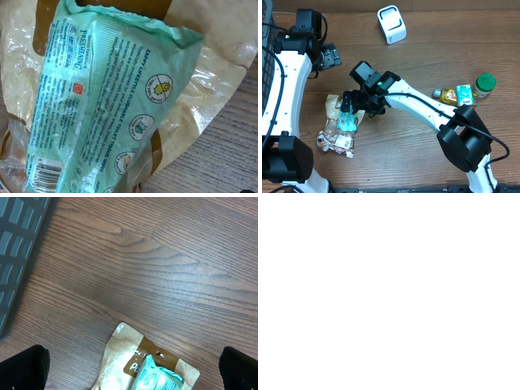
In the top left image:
Is the surface at (125, 95) more remote from the camera than the barcode seen at (46, 173)? Answer in JSON. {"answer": false}
Estimate depth: the kraft pouch seen at (220, 47). I need it in centimeters. Answer in JSON. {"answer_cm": 12.9}
So how far away from us is the surface at (187, 151) in this picture? I need it in centimeters. Answer in JSON. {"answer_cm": 16.1}
